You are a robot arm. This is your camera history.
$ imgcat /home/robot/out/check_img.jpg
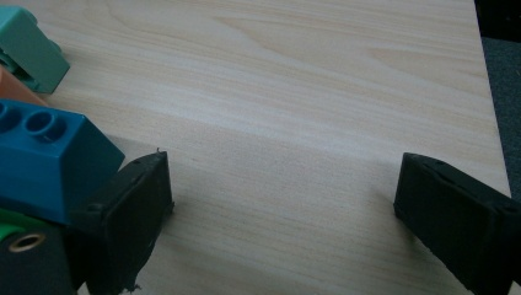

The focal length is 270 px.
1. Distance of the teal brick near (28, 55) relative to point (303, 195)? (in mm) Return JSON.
{"result_mm": 131}
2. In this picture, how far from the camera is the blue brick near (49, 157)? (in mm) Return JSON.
{"result_mm": 78}
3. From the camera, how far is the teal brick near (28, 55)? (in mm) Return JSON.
{"result_mm": 114}
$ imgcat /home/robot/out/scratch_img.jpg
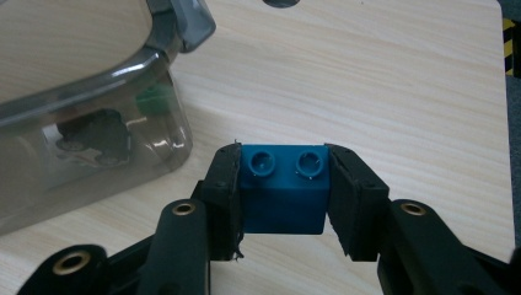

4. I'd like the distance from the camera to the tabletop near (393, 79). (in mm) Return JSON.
{"result_mm": 264}
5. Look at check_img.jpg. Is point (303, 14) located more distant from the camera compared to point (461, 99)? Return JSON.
{"result": true}
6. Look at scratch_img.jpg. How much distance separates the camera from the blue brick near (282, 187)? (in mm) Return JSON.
{"result_mm": 89}
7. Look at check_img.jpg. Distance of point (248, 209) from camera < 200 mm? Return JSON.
{"result": true}
